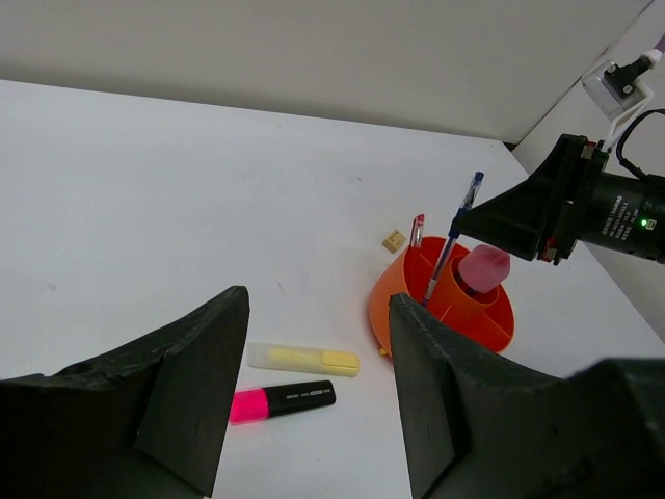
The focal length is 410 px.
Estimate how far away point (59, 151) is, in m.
0.441
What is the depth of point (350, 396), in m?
0.418
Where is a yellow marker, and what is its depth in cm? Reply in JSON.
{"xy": [264, 356], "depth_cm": 39.5}
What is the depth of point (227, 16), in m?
0.516
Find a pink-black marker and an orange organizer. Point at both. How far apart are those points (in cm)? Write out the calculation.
Pink-black marker: at (260, 404), depth ≈ 35.7 cm
Orange organizer: at (483, 317), depth ≈ 43.5 cm
Difference in the image plane ≈ 23.4 cm
Depth difference = 43.5 − 35.7 = 7.8 cm
Straight-line distance = √(difference in the image plane² + depth difference²) = √(23.4² + 7.8²) = 24.7 cm
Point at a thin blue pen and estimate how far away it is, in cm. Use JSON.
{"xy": [468, 203], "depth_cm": 39.8}
